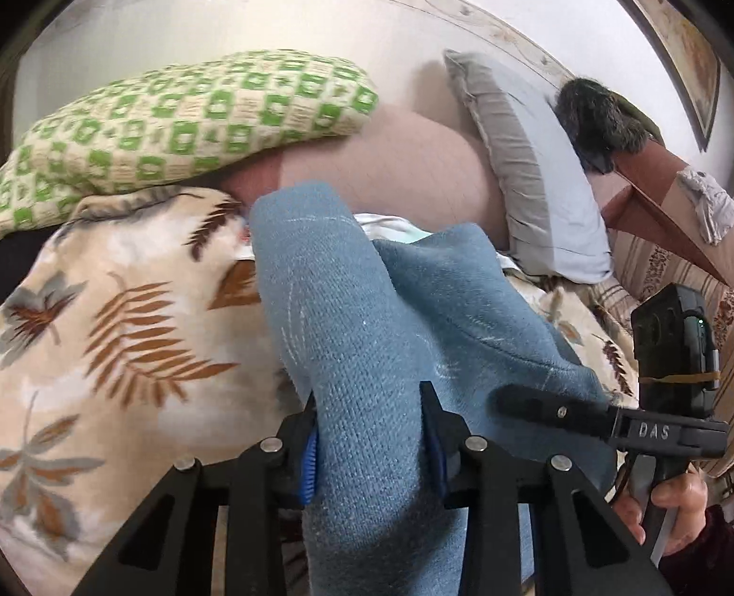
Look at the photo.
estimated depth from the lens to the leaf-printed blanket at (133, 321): 219 mm
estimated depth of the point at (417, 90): 604 mm
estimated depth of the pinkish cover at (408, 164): 462 mm
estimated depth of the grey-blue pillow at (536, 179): 431 mm
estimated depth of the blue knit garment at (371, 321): 115 mm
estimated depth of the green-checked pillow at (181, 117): 251 mm
